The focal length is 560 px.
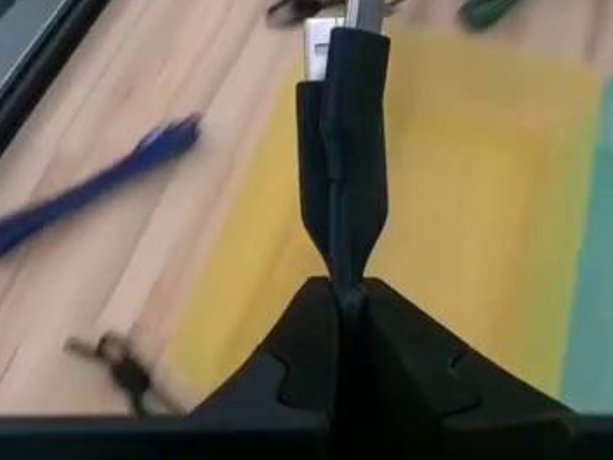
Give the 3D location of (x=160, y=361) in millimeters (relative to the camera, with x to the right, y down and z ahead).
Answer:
(-89, 80, 345)

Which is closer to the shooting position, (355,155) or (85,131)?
(355,155)

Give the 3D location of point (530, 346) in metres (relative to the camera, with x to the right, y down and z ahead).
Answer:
(0.133, 0.069, 0.339)

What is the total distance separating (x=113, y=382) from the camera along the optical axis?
34.0 cm

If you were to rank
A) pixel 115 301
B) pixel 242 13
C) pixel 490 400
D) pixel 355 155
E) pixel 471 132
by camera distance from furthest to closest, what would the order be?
pixel 242 13 > pixel 471 132 > pixel 115 301 > pixel 355 155 > pixel 490 400

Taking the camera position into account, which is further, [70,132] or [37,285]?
[70,132]

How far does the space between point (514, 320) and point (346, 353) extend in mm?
281

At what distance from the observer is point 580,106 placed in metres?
0.409

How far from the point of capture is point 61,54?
44.7cm

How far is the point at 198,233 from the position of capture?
379mm

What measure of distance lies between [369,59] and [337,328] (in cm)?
5.2

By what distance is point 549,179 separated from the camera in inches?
15.15

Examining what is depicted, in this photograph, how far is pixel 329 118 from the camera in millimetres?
103

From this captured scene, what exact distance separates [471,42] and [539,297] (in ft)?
0.676

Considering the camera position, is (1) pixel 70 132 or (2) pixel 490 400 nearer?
(2) pixel 490 400

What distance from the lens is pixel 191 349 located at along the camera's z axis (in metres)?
0.346

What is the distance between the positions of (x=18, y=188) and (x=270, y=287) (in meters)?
0.201

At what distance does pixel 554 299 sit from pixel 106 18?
0.411 meters

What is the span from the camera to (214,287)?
363mm

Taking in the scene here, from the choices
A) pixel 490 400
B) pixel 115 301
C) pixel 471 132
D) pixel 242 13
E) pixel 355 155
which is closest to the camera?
pixel 490 400

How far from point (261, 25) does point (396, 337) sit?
422 millimetres

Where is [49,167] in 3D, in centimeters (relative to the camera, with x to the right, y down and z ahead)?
(-18.9, -4.6, 40.8)

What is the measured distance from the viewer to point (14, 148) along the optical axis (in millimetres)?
416
